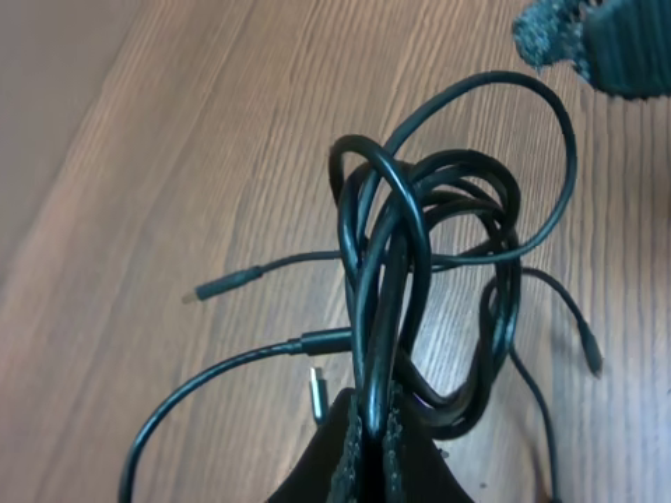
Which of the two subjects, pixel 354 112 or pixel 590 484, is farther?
pixel 354 112

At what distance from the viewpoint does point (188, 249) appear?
442 millimetres

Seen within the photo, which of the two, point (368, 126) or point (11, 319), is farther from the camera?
point (11, 319)

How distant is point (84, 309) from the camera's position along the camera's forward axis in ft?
1.513

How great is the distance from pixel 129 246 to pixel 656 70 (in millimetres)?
472

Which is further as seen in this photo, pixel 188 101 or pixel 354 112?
pixel 188 101

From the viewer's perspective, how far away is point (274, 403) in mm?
359

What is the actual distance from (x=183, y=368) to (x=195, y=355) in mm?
14

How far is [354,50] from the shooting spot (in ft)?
1.501

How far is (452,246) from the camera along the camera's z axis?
35.1 cm

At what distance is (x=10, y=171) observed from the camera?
0.511m

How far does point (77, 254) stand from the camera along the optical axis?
49.1 cm

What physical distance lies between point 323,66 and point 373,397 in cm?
43.9

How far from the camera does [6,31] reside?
49.1 cm

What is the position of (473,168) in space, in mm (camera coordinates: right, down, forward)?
(42, -26, 136)

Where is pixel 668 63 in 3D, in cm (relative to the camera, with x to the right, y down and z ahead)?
(6.1, -3.4, 7.6)

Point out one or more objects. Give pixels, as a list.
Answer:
- cables (382,266)

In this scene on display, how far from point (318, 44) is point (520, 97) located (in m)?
0.221
